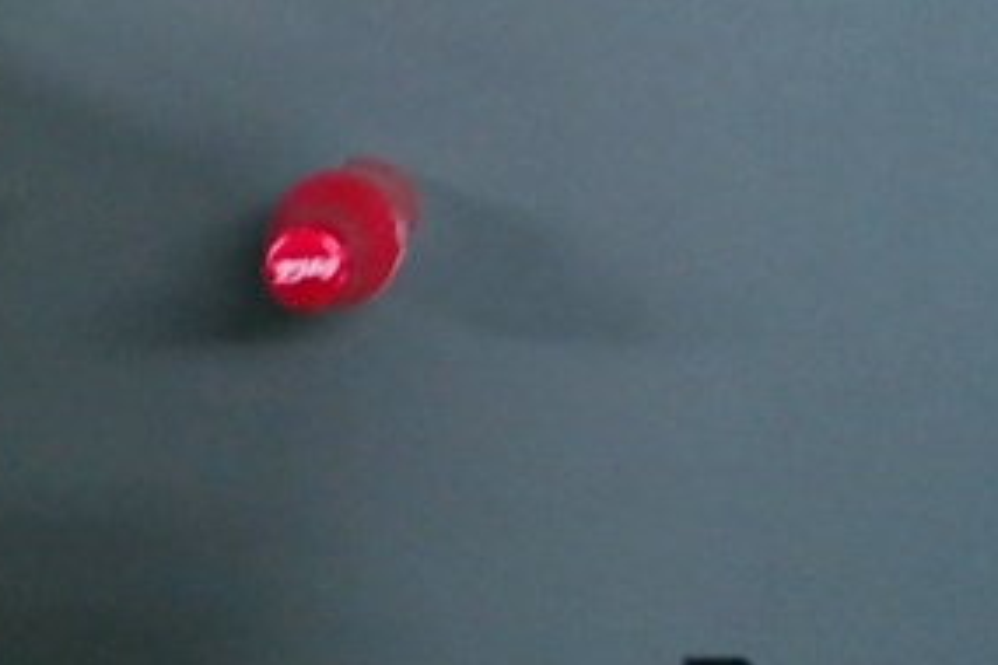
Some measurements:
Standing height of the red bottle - 18.9 centimetres.
